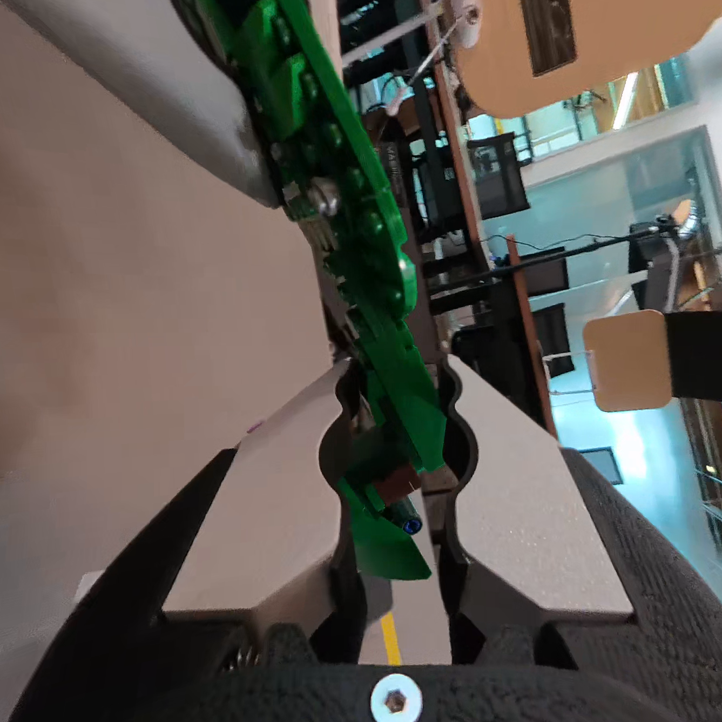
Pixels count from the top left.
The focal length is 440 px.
1. What is the distance between the brown block near (395, 488) and the curved green leaf near (386, 555), measured point to point?
2.0 centimeters
2. Which is nearer to the camera, would you say: the curved green leaf near (386, 555) or the spot at pixel (629, 596)?
The spot at pixel (629, 596)
3. Let me know whether the spot at pixel (254, 25) is farther from the camera than 3.8 centimeters. Write 1 for yes and 0 for no.
1
4. Estimate depth: the spot at pixel (632, 695).
4.6 centimeters
5. How far from the camera would you say the brown block near (395, 488) is?
12.9 centimeters
6. The spot at pixel (576, 175) — depth?
359.0 centimeters
7. Work out how far the spot at pixel (478, 423) is from the camera's viewpoint.
9.9 centimeters
8. The spot at pixel (704, 715): more than 2 centimeters from the lens or not? Write 1 for yes and 0 for no.
1
